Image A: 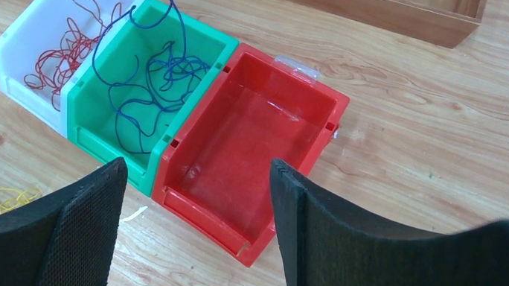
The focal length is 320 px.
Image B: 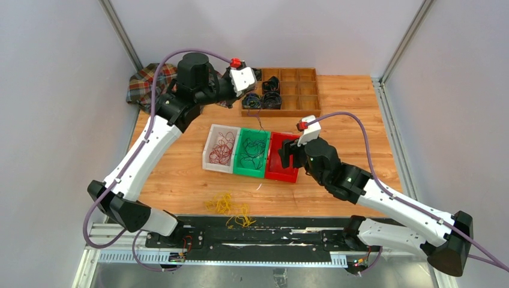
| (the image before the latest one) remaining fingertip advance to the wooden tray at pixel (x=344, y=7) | 0.285 m |
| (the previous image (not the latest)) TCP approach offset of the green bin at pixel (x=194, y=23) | 0.218 m |
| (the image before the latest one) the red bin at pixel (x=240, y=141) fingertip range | 0.225 m |
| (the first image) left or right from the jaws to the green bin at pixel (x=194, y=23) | left |
